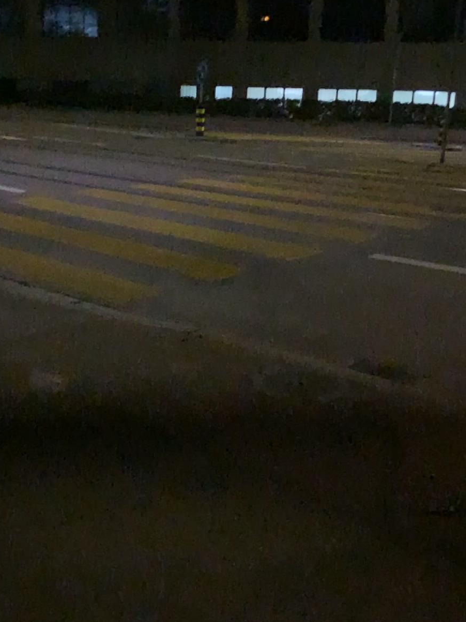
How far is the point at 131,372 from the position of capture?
466cm

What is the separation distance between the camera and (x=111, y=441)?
3.81m

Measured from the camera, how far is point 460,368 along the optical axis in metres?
5.02

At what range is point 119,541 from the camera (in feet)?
9.44

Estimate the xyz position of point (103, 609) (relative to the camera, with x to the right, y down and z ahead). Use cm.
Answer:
(-38, 88, 247)

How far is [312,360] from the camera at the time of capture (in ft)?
16.5

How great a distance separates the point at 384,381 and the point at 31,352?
2024mm

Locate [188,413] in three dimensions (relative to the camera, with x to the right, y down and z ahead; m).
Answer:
(-0.22, 0.50, 4.15)

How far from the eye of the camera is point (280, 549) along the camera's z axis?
9.39ft

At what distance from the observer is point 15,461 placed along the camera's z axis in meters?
3.53

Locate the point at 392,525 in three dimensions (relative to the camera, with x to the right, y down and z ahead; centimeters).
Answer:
(56, 76, 305)

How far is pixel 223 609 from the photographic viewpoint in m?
2.50

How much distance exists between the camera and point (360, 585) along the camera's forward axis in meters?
2.65
